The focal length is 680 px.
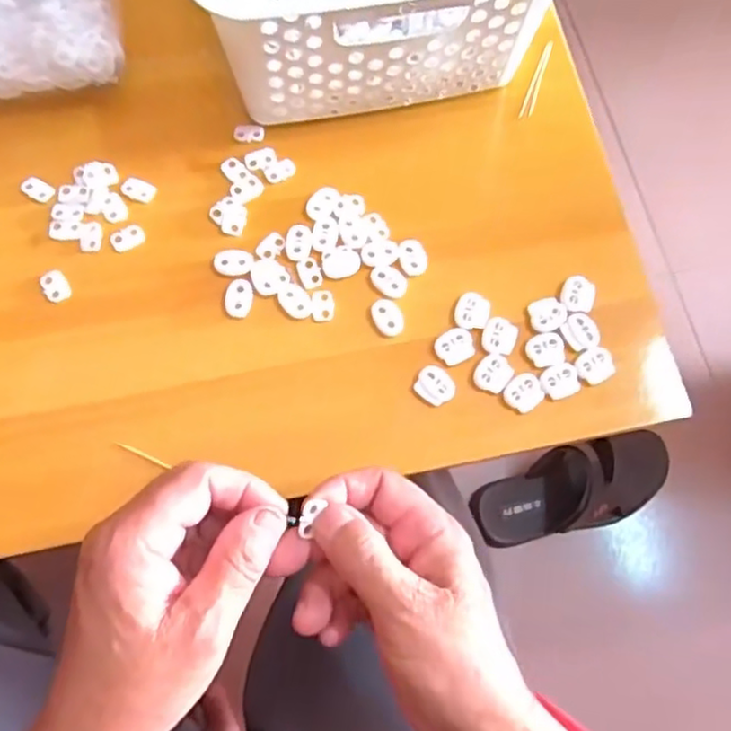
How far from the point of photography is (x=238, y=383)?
390mm

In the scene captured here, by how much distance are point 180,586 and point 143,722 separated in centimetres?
5.0

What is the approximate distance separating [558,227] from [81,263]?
0.292 meters

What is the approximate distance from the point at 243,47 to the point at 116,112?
0.400 feet

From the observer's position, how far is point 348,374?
392mm

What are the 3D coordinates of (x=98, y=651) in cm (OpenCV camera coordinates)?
(-10.3, 11.0, 26.1)

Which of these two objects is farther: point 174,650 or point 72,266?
point 72,266

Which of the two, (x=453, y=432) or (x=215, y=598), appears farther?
(x=453, y=432)

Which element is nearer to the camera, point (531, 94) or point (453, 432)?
point (453, 432)

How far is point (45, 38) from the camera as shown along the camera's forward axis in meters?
0.397

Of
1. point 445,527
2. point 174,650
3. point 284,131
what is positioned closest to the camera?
point 174,650

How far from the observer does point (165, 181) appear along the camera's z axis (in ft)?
1.383

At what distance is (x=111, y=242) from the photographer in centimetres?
40.7

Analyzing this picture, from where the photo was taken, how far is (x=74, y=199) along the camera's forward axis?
1.356ft

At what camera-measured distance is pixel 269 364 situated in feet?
1.288

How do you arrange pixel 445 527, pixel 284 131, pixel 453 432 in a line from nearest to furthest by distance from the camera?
pixel 445 527 < pixel 453 432 < pixel 284 131

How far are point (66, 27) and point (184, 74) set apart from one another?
7.2 centimetres

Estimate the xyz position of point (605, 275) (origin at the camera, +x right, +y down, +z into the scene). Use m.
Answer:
(0.146, -0.055, 0.412)

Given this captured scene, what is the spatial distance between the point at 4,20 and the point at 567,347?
391mm

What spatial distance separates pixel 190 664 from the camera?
0.862ft

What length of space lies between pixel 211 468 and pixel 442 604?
0.381ft

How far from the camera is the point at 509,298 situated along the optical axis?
404 millimetres

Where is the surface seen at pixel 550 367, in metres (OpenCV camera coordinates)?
(0.106, 0.001, 0.390)
